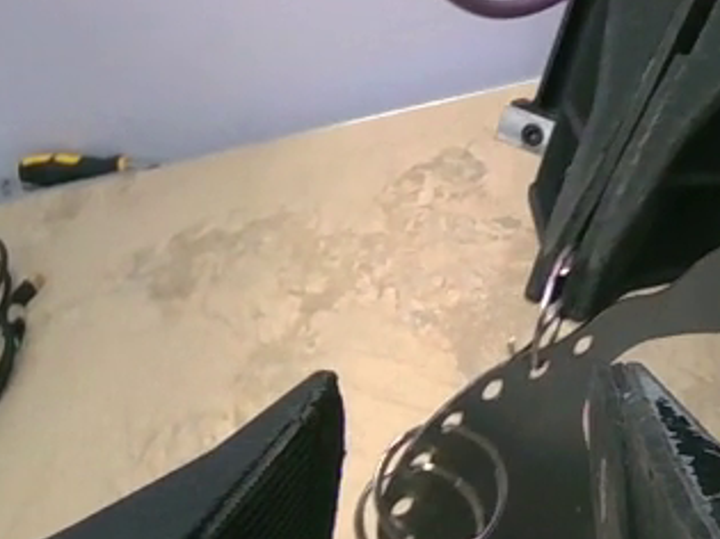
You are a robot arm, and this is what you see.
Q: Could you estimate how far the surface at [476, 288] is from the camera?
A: 0.63 m
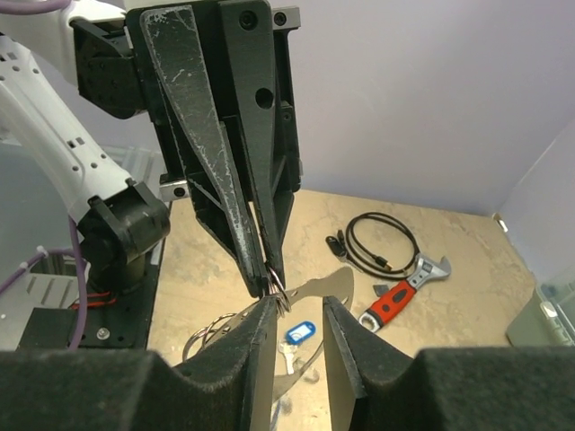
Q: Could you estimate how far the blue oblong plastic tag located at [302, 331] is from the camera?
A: 0.53 m
